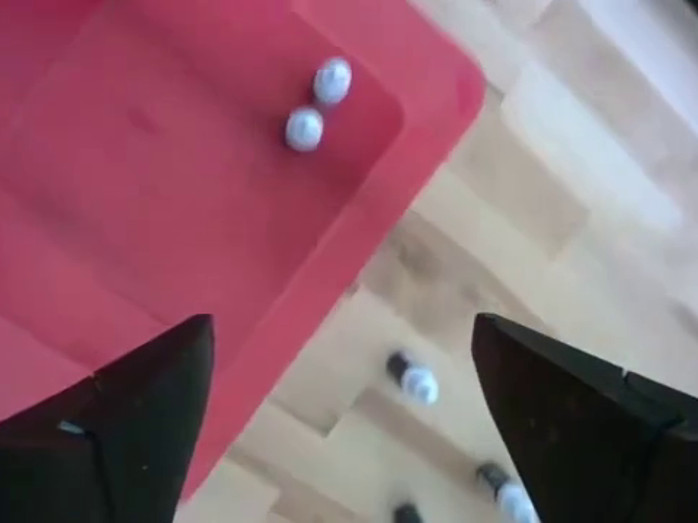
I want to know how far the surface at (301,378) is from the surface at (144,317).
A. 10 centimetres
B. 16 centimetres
A
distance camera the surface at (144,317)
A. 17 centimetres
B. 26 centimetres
B
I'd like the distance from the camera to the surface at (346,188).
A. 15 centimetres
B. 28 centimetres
B
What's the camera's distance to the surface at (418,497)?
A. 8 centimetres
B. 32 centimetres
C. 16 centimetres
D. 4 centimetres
B
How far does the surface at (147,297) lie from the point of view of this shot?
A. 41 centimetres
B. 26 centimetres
B
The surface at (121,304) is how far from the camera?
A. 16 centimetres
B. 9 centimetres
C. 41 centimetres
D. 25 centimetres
D
